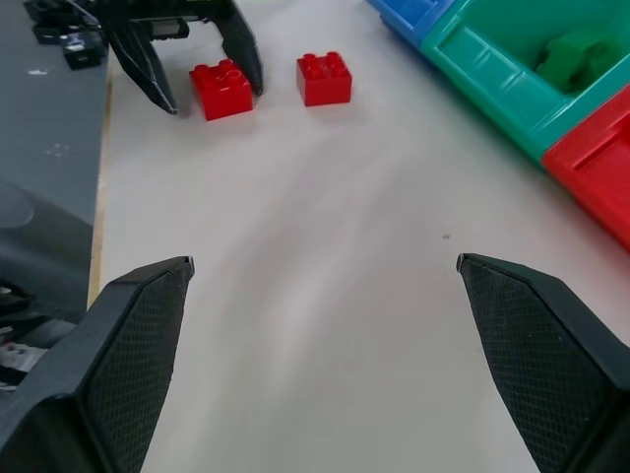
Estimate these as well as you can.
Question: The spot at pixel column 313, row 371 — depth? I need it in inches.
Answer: 5.9

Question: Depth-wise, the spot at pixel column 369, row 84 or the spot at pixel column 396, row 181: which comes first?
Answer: spot at pixel column 396, row 181

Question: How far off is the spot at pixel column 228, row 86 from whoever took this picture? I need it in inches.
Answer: 9.6

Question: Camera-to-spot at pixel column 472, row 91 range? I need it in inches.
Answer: 9.0

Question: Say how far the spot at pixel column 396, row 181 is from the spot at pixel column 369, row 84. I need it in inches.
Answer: 4.1

